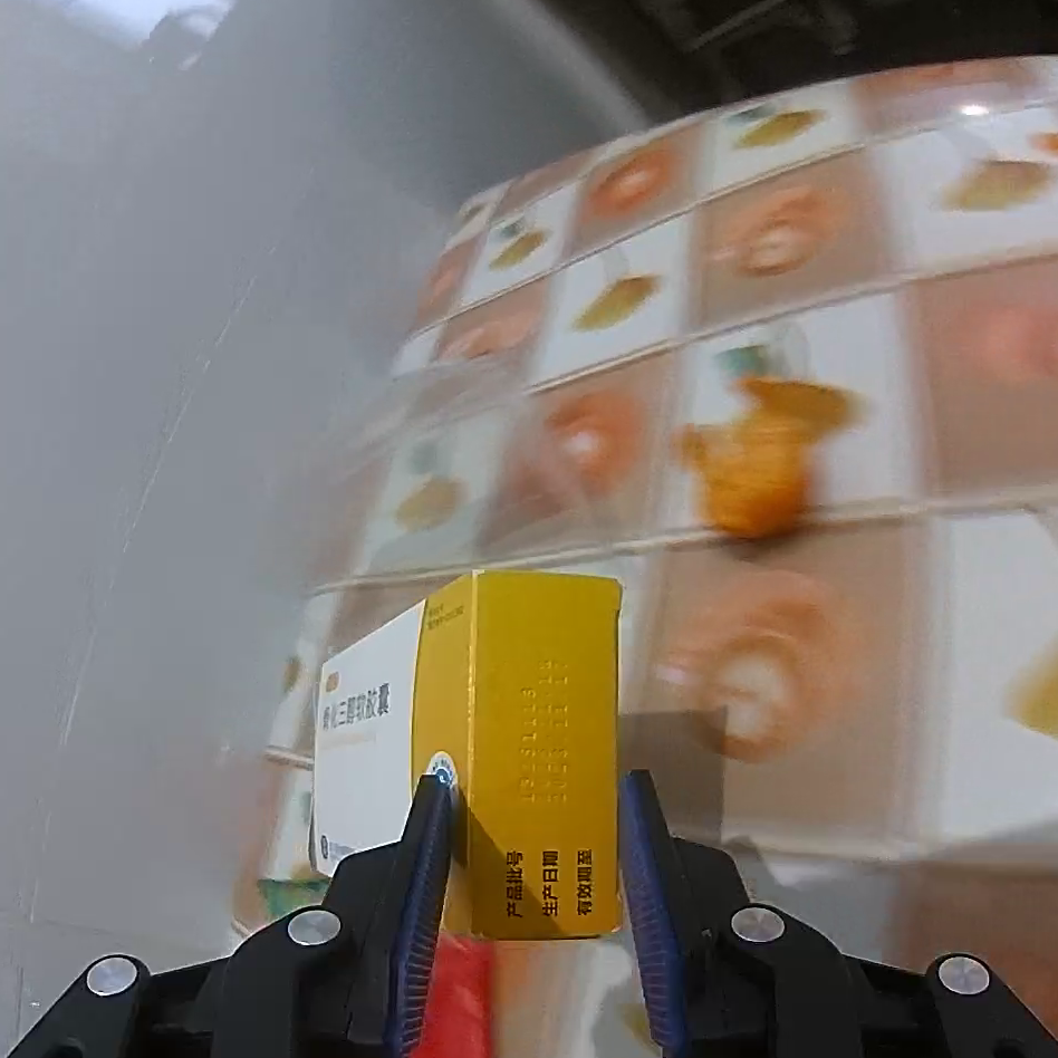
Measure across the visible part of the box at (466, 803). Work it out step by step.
True size ≈ 6.4 cm
Endpoints: (466, 931), (467, 575)
Size in pixels = √((467 - 466)² + (931 - 575)²) = 356 px
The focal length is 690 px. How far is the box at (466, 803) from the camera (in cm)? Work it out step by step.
Depth = focal length · true size / size in pixels = 690 · 6.4 / 356 = 12.4 cm
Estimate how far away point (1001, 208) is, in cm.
16.9
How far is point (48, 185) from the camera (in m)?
0.290
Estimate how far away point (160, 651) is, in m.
0.360
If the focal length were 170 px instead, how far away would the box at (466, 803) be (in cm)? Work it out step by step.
Depth = focal length · true size / size in pixels = 170 · 6.4 / 356 = 3.1 cm
